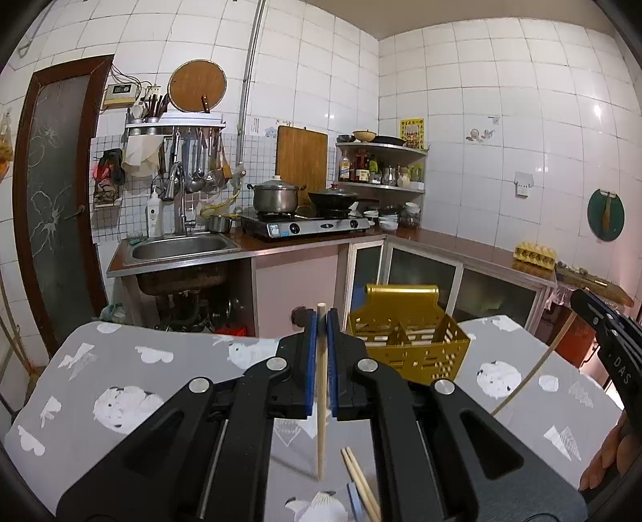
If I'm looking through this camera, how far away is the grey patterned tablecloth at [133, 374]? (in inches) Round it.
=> approx. 11 in
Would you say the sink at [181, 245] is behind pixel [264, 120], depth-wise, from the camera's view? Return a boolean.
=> false
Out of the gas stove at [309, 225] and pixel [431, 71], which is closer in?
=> the gas stove at [309, 225]
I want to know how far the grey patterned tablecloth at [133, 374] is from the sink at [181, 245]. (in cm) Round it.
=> approx. 87 cm
